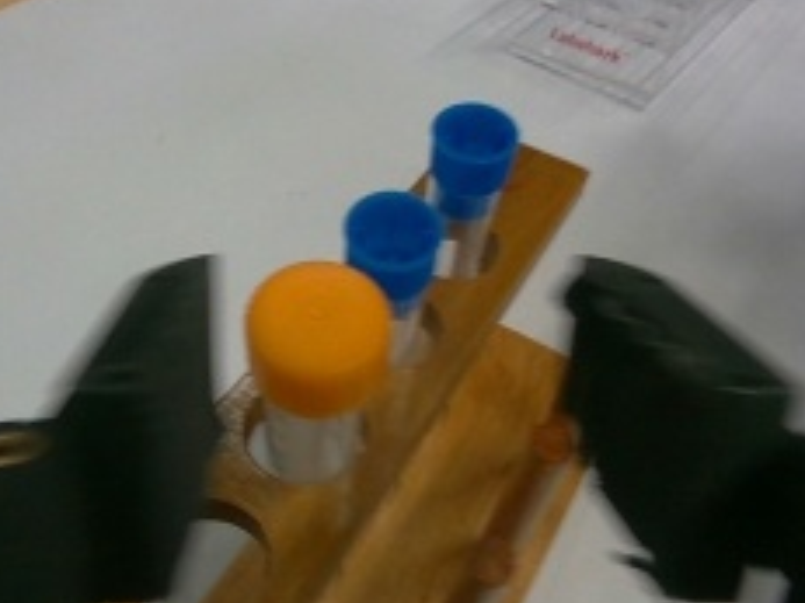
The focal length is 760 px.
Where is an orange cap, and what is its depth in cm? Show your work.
Position in the image: (315, 311)
Edge pixels: (317, 263), (317, 416)
Size in pixels = 416 − 263 = 153 px
Real size ≈ 2.2 cm
Depth = focal length × real size / size in pixels = 760 × 2.2 / 153 = 10.9 cm
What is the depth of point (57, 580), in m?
0.055
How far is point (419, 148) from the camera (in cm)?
33.6
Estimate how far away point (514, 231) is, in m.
0.178
